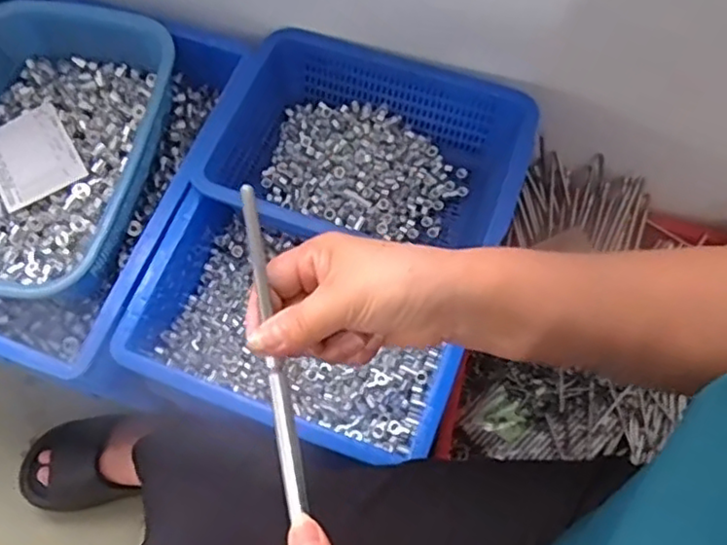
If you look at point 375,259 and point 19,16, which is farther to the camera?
point 19,16

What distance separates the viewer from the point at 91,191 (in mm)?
686

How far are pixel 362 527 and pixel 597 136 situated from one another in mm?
529

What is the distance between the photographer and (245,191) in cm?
37.8

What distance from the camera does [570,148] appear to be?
0.795 m

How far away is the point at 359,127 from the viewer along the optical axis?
75.4cm

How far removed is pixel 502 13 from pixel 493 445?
1.530 feet

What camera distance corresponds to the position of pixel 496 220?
690 millimetres

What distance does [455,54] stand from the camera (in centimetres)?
72.8

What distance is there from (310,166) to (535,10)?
276mm

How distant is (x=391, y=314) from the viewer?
14.12 inches

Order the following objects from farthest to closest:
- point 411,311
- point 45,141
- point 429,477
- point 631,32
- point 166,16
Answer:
point 166,16, point 45,141, point 631,32, point 429,477, point 411,311

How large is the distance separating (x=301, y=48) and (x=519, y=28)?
9.29 inches

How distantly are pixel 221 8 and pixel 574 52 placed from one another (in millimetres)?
405

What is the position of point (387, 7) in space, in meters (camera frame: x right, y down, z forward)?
(0.026, -0.287, 0.711)

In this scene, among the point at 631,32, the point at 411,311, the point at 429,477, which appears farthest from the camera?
the point at 631,32

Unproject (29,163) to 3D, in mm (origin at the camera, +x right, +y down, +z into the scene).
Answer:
(-361, -117, 691)

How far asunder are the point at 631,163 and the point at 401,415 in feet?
1.345

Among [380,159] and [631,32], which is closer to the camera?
[631,32]

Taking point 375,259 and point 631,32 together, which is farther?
point 631,32

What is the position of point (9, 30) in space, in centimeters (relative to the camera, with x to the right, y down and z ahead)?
(-40.8, -27.9, 73.5)

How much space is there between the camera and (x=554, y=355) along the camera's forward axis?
0.394 meters

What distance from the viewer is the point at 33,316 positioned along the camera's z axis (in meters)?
0.687
